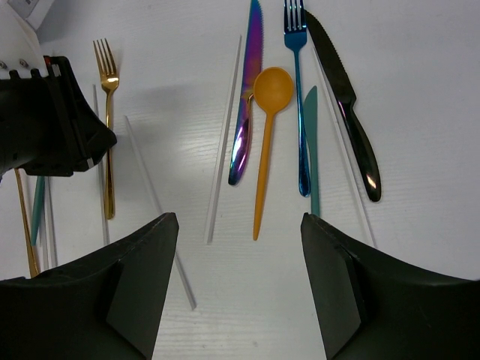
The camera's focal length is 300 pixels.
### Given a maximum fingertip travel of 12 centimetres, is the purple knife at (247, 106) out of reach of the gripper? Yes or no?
yes

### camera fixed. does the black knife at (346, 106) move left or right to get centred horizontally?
left

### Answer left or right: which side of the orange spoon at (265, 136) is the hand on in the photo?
left

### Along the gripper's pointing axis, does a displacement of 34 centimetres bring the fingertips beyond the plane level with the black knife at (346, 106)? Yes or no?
yes

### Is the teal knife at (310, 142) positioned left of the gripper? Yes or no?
no

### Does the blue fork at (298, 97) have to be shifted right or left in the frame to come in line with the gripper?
left

